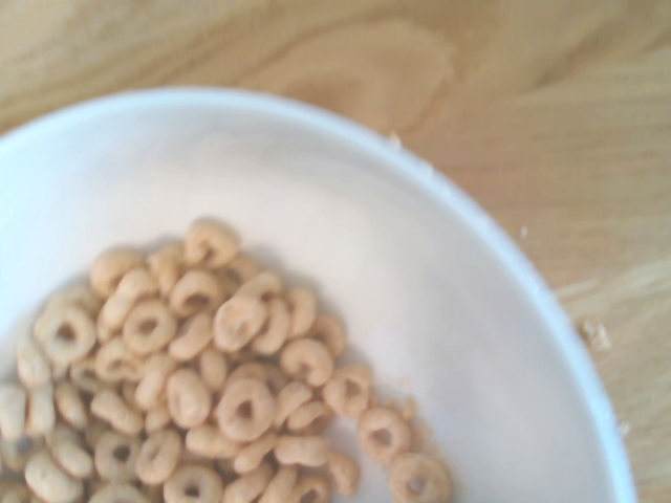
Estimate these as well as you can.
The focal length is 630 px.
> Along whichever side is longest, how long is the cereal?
roughly 10mm
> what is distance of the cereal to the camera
roughly 167mm
